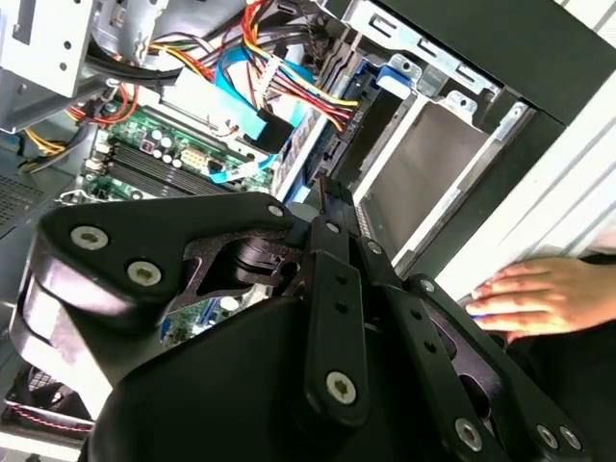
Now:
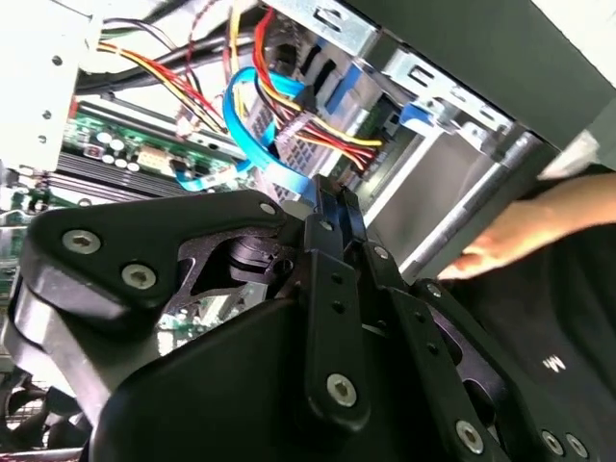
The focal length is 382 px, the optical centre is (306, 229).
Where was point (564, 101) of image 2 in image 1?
[552, 62]
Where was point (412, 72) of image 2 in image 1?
[373, 21]
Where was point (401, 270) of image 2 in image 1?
[395, 263]
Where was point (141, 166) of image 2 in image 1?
[183, 164]
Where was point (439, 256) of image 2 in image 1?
[436, 243]
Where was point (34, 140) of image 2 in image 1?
[58, 65]
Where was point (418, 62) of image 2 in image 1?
[376, 10]
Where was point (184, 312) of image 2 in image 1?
hidden
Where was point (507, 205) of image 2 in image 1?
[509, 188]
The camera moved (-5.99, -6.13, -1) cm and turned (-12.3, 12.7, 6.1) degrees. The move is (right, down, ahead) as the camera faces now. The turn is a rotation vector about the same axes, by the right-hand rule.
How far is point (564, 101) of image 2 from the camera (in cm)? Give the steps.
Same point in image 1: (552, 62)
Lens distortion: small
Without the rotation = (552, 62) rotated by (12.3, -12.7, -6.1) degrees = (445, -44)
Shift in y = -44 - 101 = -145 px
Pixels from centre = -44 - 229 = -273 px
Depth = (focal length · move down - pixels from centre · move ahead) / shift = (382 · (-6.13) - (-273) · (-1)) / (-145) = (-2341.66 - 273) / (-145) = -2614.66 / (-145) = 18.0 cm
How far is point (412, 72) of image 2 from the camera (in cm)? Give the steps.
Same point in image 1: (373, 21)
Lens distortion: small
Without the rotation = (373, 21) rotated by (12.3, -12.7, -6.1) degrees = (261, -101)
Shift in y = -101 - 72 = -173 px
Pixels from centre = -101 - 229 = -330 px
Depth = (focal length · move down - pixels from centre · move ahead) / shift = (382 · (-6.13) - (-330) · (-1)) / (-173) = (-2341.66 - 330) / (-173) = -2671.66 / (-173) = 15.4 cm
